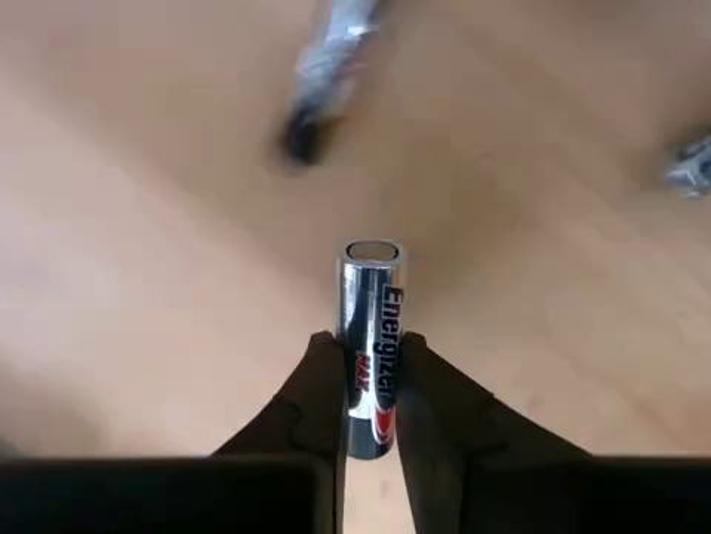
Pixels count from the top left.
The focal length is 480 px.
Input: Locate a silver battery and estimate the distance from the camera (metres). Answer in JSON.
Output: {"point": [372, 344], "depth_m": 0.09}
